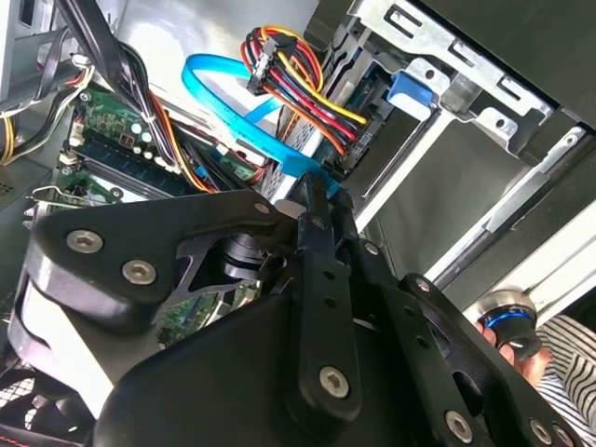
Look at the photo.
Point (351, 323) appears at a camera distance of 79 mm.
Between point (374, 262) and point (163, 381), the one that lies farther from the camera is point (374, 262).
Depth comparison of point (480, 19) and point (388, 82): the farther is point (388, 82).
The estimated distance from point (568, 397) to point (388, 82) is 788 mm.
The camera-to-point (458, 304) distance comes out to 176 mm.
